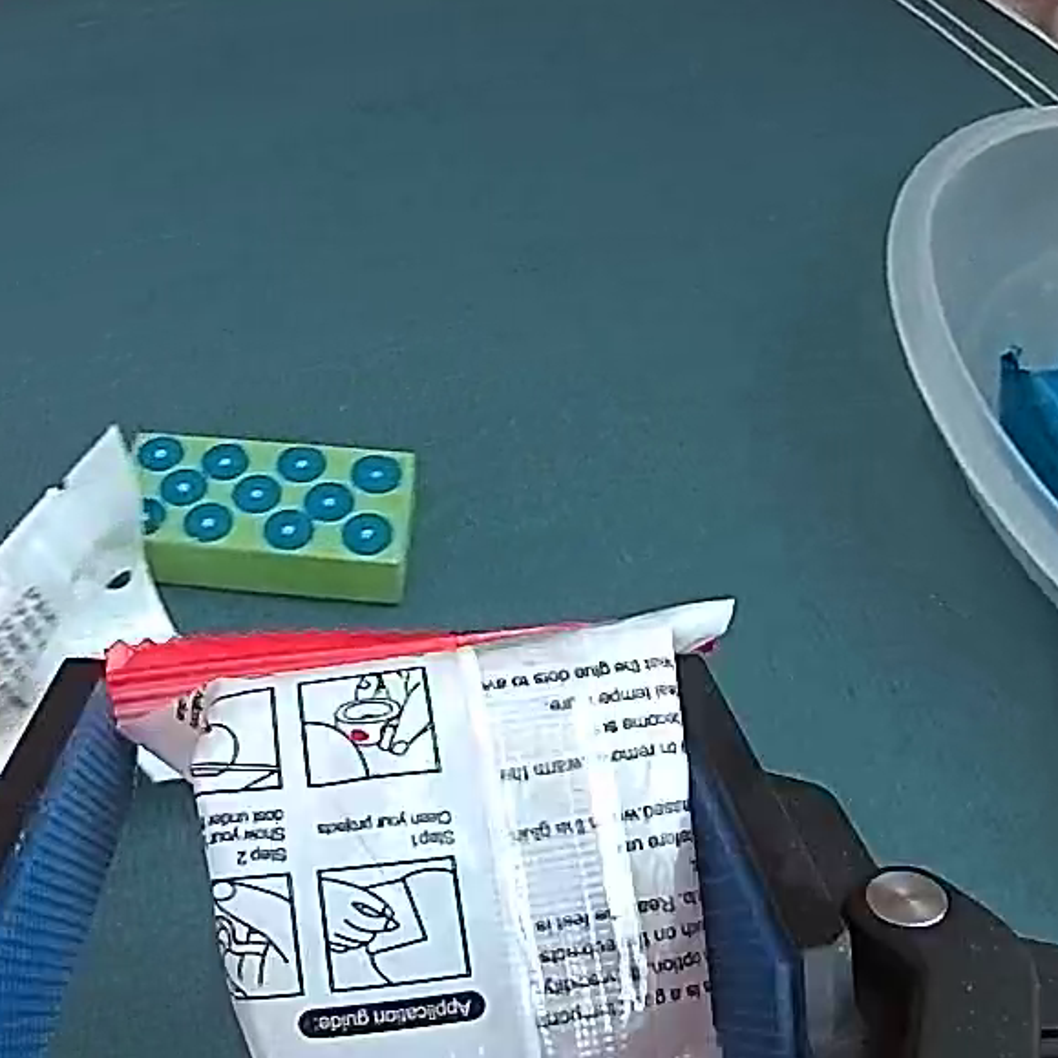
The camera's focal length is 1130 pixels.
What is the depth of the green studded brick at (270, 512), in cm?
23.5
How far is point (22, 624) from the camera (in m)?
0.16
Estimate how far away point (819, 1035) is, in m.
0.07
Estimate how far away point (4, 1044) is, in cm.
7.2
